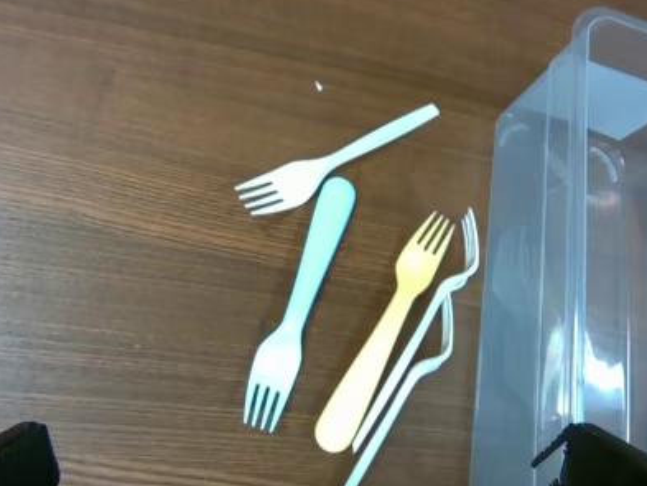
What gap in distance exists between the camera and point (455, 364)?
0.33 meters

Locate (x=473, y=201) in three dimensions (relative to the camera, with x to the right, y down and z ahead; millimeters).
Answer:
(102, -28, 368)

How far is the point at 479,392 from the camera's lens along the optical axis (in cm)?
32.8

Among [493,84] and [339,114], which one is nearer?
[339,114]

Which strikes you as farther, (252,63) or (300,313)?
(252,63)

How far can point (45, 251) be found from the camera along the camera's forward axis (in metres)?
0.28

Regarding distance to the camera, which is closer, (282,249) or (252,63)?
(282,249)

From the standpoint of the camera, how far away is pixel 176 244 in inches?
11.95

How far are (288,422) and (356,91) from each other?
0.22 meters

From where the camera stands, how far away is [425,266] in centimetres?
33.7

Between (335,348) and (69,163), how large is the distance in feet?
0.61

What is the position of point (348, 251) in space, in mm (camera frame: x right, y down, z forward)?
(15, 5, 331)

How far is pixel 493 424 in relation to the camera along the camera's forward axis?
12.62 inches

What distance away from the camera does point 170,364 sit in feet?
0.93

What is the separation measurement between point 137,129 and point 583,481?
29.6 centimetres

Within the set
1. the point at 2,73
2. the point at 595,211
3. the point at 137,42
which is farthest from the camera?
the point at 595,211

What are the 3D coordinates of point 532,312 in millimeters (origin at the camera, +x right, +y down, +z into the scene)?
(119, 40, 306)

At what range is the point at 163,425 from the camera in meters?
0.27

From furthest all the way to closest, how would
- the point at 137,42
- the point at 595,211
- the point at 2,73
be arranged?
the point at 595,211 > the point at 137,42 > the point at 2,73

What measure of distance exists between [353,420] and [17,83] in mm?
273

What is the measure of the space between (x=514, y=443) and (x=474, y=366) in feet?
0.17

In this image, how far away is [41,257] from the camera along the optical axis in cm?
28.2

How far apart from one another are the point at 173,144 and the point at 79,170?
0.06 m
